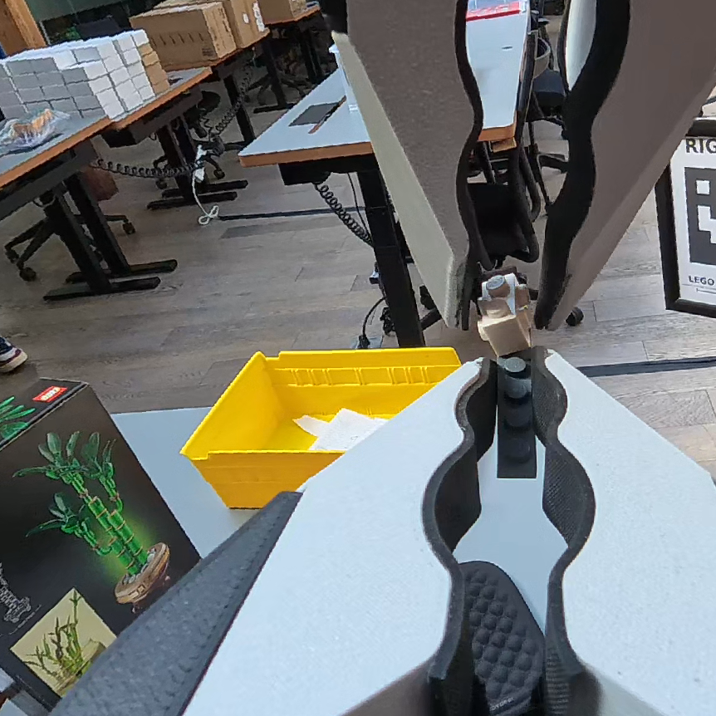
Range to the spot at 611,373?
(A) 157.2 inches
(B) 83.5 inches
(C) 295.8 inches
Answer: B
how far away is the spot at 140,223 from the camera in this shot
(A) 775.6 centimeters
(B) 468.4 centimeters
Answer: B
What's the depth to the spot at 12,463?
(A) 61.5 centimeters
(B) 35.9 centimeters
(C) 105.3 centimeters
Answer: A
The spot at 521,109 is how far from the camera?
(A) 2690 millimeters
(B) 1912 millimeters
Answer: B
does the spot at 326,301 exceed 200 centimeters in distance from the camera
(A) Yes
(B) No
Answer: A
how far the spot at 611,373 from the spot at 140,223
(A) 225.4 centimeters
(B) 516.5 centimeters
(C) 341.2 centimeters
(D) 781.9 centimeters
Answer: C
